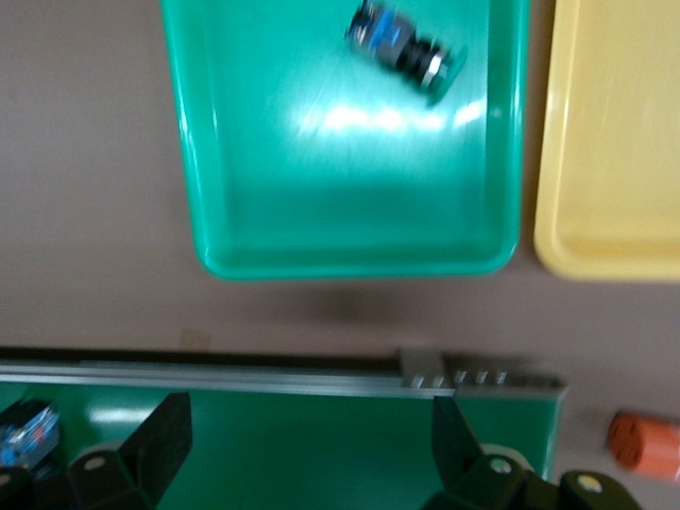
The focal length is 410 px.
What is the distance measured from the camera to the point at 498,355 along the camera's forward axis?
35.4 cm

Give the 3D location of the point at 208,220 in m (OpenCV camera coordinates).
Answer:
(-0.108, -0.029, 0.331)

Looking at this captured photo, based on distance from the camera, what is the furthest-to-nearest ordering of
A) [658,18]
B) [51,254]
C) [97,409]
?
1. [51,254]
2. [97,409]
3. [658,18]

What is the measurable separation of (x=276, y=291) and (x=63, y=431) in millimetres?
206

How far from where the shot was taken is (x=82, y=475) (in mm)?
100

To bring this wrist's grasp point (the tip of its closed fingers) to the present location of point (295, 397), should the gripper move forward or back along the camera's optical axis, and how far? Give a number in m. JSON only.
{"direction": "forward", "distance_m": 0.140}

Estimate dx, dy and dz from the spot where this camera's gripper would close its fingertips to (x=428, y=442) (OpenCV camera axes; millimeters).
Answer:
(75, 78, 140)

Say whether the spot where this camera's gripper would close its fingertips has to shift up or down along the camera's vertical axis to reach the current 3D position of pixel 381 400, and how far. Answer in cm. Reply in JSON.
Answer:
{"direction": "down", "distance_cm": 4.4}

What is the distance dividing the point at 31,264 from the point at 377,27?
36.2cm

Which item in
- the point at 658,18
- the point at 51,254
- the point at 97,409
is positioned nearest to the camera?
the point at 658,18

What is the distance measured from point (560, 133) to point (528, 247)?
9.0cm

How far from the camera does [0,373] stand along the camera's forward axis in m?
0.332

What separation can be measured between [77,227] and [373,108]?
27.7 cm

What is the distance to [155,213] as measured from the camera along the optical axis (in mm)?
351

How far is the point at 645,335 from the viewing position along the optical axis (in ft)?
1.107

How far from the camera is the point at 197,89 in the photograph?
31.0 cm

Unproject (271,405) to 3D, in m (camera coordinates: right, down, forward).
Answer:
(-0.053, 0.111, 0.307)

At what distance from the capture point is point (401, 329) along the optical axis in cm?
35.6

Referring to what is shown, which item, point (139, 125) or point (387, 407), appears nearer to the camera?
point (387, 407)

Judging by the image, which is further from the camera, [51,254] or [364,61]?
[51,254]

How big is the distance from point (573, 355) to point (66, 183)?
1.506 ft

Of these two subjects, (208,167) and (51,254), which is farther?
(51,254)

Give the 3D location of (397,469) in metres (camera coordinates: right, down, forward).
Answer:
(0.042, 0.162, 0.311)

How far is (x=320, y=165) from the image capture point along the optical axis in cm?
32.8

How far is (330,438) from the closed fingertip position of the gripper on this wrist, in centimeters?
16.5

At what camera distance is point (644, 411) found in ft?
1.162
